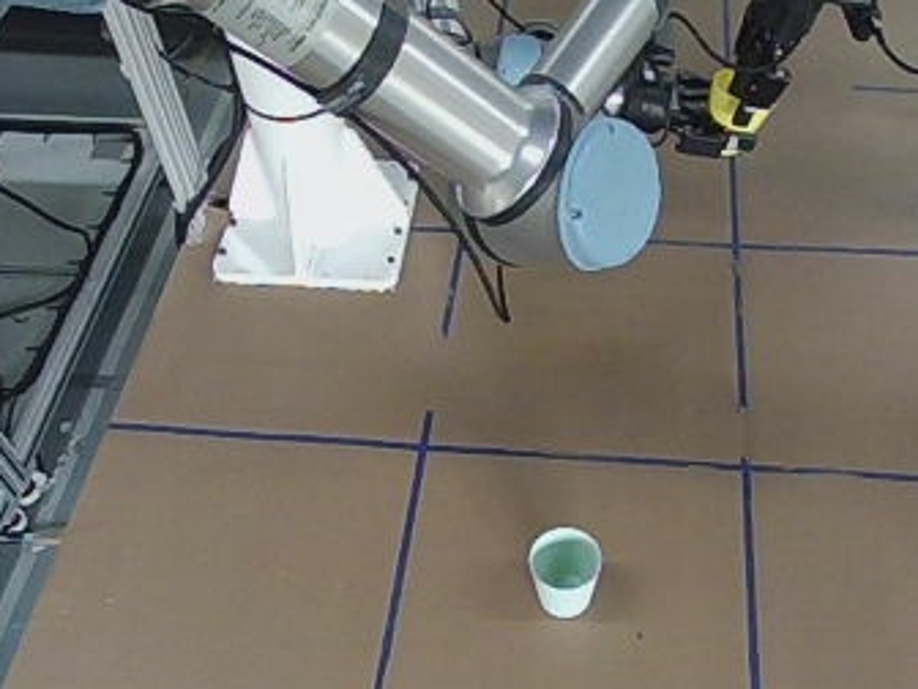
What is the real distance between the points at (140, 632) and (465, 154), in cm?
66.3
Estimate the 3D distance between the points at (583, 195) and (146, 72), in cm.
79.2
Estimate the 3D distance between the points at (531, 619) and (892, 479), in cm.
47.5
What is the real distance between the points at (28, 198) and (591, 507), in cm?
205.7
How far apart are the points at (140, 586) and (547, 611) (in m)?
0.462
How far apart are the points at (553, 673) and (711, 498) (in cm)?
29.6
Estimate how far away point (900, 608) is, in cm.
112.5
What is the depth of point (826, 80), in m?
1.701
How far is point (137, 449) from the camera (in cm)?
125.0
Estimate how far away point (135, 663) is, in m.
1.088
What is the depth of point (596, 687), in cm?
106.7
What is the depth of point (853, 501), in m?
1.209
